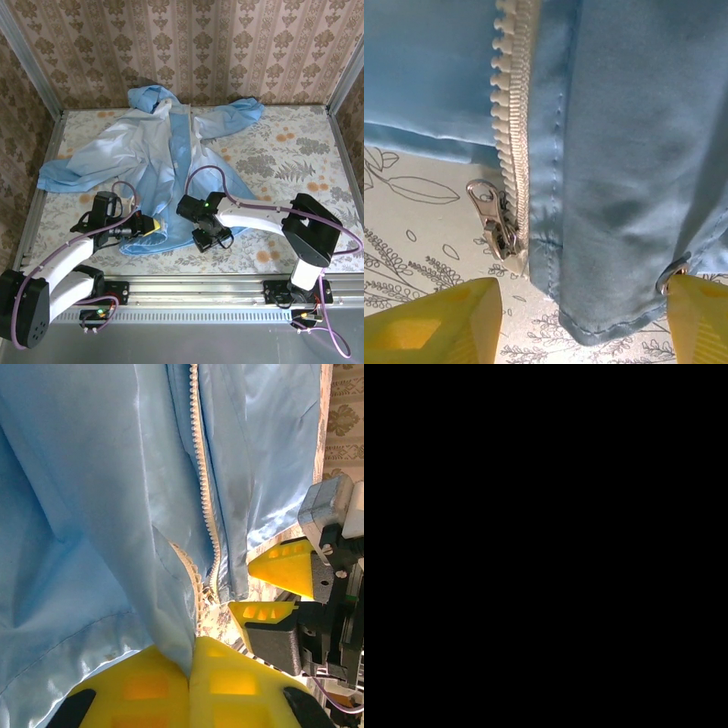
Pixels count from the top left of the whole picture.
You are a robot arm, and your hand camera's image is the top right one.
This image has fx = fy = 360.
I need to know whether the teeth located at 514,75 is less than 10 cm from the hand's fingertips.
yes
